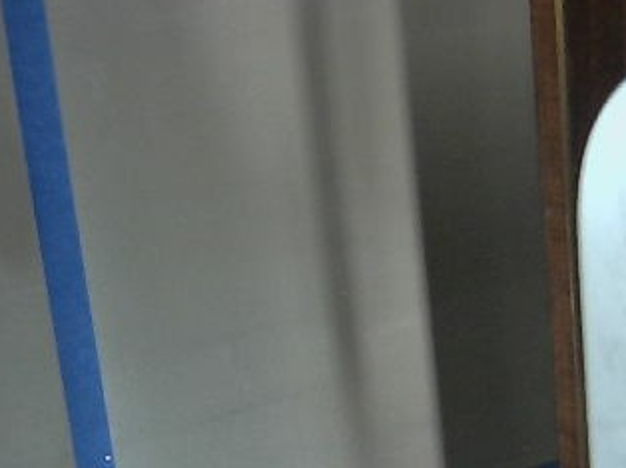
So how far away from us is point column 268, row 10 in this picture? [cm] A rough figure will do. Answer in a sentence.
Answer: Measured from the camera, point column 268, row 10 is 24 centimetres away.
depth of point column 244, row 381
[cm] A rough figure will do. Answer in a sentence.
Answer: Point column 244, row 381 sits 25 centimetres from the camera.
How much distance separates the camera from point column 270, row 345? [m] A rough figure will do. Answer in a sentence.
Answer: The distance from the camera to point column 270, row 345 is 0.26 metres.
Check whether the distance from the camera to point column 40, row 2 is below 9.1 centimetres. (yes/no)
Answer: no
